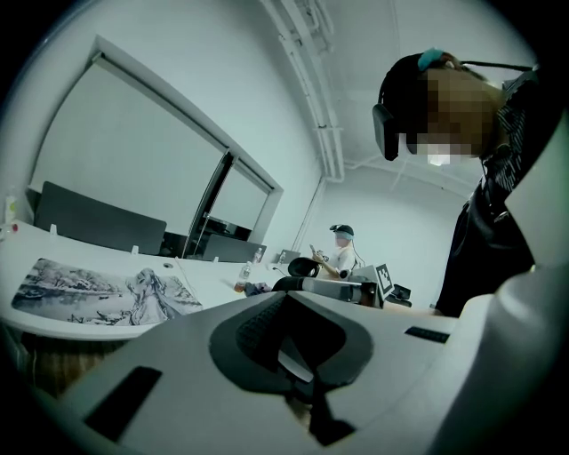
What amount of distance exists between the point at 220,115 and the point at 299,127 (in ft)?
3.447

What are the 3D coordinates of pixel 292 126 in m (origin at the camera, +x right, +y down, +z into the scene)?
(0.120, -1.171, 1.327)

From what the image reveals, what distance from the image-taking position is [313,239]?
2.454 metres

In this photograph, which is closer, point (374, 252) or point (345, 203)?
point (374, 252)

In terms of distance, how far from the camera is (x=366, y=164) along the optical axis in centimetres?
214.9

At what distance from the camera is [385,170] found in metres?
2.102

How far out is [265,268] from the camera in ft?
4.820

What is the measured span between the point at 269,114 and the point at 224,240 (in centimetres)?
121.0

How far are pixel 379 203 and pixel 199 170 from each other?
2.633 m

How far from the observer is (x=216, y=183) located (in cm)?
109.1

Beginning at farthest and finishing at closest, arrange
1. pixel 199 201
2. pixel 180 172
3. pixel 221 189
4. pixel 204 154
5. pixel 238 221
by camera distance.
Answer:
pixel 238 221 > pixel 221 189 > pixel 199 201 > pixel 204 154 > pixel 180 172

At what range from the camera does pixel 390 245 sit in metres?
1.886

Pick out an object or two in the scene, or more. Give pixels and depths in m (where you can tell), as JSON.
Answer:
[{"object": "curved white table", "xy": [213, 283], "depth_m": 0.771}, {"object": "desk mat", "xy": [98, 293]}, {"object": "drink bottle", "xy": [242, 277], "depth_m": 0.828}]

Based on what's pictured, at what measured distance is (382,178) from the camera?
6.932ft

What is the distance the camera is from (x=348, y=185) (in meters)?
2.360

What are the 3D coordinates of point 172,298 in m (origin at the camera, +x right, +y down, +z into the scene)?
(-0.498, 0.315, 0.466)

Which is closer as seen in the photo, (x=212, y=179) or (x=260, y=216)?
(x=212, y=179)

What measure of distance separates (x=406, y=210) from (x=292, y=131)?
2253 millimetres
